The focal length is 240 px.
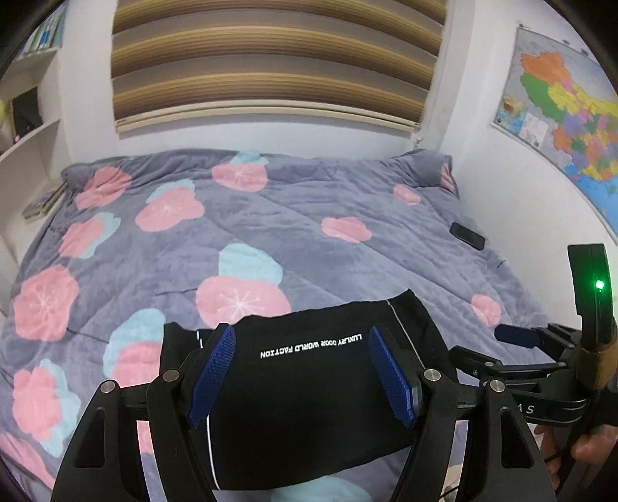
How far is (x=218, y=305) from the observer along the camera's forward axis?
0.512 metres

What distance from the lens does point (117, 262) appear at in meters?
0.527

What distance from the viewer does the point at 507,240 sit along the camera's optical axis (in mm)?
811

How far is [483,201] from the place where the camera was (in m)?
0.913

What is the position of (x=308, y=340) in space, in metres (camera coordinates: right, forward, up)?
(0.005, 0.391, -0.131)

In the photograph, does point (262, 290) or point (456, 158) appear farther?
point (456, 158)

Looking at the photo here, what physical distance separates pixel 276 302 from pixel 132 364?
14.17 inches

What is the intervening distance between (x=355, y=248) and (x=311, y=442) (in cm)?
53.6

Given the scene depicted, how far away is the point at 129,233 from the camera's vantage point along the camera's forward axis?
1.982 feet

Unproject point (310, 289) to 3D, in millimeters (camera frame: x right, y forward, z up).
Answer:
(11, 581, -64)

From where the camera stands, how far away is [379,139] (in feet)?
3.454

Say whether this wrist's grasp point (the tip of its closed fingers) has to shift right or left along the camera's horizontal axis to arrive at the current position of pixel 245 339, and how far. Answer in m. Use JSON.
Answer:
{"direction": "left", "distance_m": 0.103}

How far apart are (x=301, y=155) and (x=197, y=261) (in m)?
0.728

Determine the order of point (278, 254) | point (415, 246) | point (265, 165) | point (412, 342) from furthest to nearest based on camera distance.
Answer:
point (265, 165) → point (415, 246) → point (278, 254) → point (412, 342)

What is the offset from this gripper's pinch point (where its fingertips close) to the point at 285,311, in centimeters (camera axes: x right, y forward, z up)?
(-4.5, 40.0, -7.2)

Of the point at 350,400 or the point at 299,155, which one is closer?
the point at 350,400

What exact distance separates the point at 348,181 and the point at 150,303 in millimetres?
843

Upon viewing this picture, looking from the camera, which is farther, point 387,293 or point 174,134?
point 174,134

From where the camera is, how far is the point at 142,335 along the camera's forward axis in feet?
1.366

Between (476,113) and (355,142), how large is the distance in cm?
66.7

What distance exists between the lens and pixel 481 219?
3.076 ft

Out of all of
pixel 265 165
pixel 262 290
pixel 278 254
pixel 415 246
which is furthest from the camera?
pixel 265 165

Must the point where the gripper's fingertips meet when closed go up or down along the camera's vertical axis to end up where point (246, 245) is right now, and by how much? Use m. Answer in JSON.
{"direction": "up", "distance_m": 0.084}

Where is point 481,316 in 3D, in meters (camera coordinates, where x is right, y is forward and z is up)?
(0.529, 0.571, -0.160)

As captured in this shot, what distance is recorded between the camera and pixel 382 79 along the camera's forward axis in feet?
2.643

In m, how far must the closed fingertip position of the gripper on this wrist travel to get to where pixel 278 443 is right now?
0.272

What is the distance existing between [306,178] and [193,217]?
473mm
